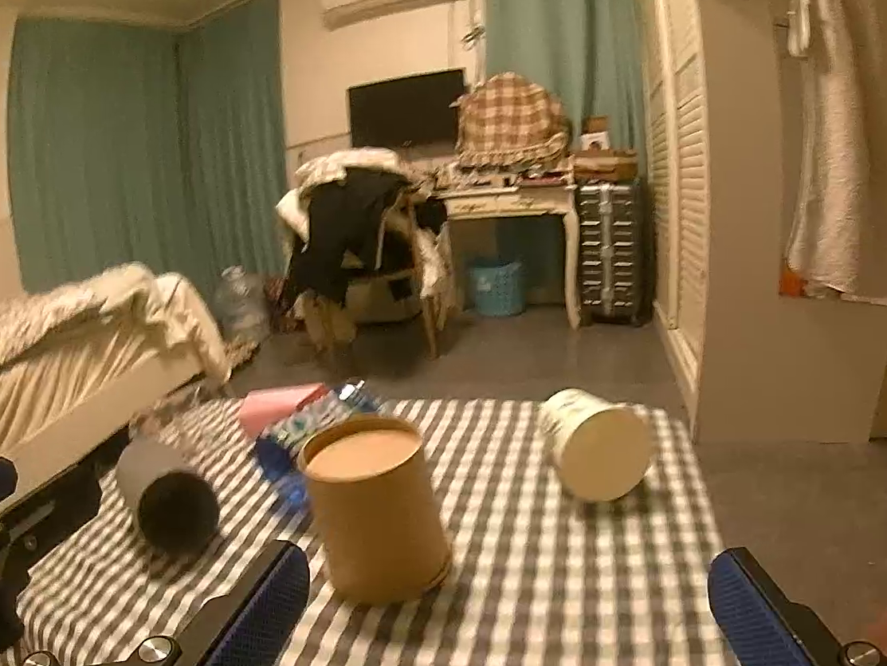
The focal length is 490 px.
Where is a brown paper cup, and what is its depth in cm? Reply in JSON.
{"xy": [375, 513], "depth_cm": 24.6}
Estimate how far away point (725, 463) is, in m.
1.249
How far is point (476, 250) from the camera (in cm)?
270.5
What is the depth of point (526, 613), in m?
0.258
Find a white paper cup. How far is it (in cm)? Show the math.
Location: (597, 441)
Edges: (553, 459), (644, 421)
Span in pixels = sqrt((644 - 553)**2 + (459 - 421)**2) = 99 px
Physical span ~ 7.0 cm
Distance = focal length * physical span / span in pixels = 490 * 7.0 / 99 = 34.6 cm
